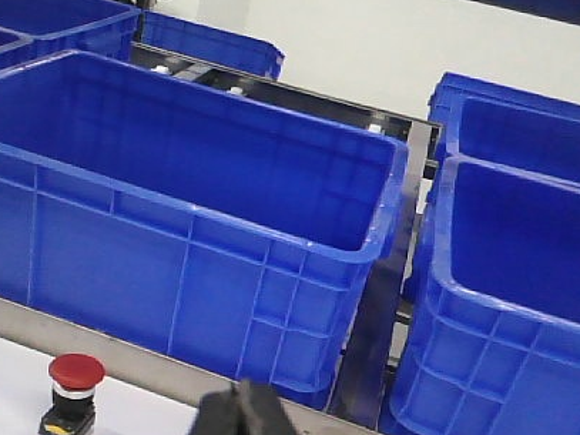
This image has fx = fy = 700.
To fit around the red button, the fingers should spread 38 mm.
